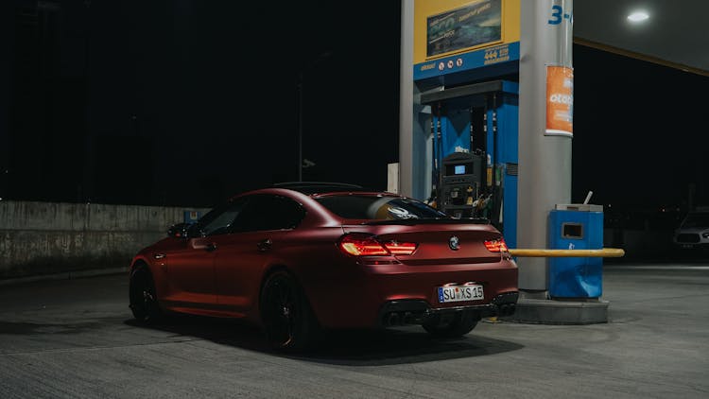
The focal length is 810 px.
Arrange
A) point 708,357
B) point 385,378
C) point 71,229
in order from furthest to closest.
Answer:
point 71,229
point 708,357
point 385,378

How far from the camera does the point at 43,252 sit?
18891 millimetres

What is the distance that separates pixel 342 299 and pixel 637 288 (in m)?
9.36

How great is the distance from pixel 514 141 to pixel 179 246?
4.49m

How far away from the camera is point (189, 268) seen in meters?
8.22

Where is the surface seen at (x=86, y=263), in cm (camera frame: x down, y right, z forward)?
(159, -667, 2011)

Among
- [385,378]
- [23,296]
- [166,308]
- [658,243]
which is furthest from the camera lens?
[658,243]

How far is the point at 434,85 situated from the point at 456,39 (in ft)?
2.95

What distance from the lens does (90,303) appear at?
38.3ft

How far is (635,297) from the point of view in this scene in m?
12.4

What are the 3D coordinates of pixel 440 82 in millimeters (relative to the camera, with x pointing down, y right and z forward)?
(-1655, 1226, 11445)

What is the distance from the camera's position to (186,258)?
8.28 meters

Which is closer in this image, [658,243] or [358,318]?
[358,318]

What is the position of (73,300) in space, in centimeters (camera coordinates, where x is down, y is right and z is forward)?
(154, -431, 1238)

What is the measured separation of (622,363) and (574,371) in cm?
62

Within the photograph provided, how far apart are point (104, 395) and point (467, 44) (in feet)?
23.5

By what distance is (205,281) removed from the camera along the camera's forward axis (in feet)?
26.1

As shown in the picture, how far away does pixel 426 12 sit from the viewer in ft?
37.2

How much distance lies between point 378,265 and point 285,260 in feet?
3.05

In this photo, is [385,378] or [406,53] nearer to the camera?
[385,378]

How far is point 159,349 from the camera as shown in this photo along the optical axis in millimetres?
7062

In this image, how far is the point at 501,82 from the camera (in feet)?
33.6
